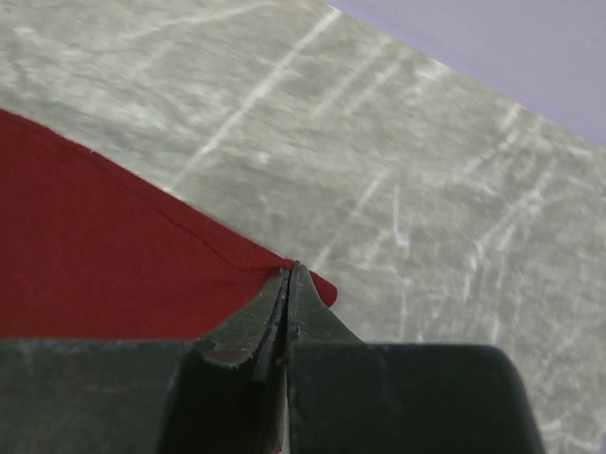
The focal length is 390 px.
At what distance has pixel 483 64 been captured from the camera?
305 mm

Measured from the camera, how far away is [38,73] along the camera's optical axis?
0.282 m

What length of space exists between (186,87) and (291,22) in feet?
0.311

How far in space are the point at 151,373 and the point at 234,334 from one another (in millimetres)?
51

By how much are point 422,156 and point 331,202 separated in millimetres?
79

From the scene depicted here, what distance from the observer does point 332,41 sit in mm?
301

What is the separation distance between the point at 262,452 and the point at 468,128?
0.293m

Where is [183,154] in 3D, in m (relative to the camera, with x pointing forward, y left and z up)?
(0.285, 0.087, 0.053)

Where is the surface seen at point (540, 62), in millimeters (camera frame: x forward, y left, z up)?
(310, -191, 132)

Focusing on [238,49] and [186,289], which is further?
[238,49]

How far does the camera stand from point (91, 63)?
0.285 metres

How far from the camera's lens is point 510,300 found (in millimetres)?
296

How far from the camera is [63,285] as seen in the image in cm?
25.0

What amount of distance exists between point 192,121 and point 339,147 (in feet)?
0.363

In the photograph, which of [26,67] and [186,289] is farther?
[26,67]

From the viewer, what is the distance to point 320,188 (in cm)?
29.1

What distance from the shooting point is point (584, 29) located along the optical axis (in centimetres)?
31.9

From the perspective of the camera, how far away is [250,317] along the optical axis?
0.307 ft

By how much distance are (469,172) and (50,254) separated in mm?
301

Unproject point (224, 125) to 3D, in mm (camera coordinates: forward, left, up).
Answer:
(289, 58, 75)
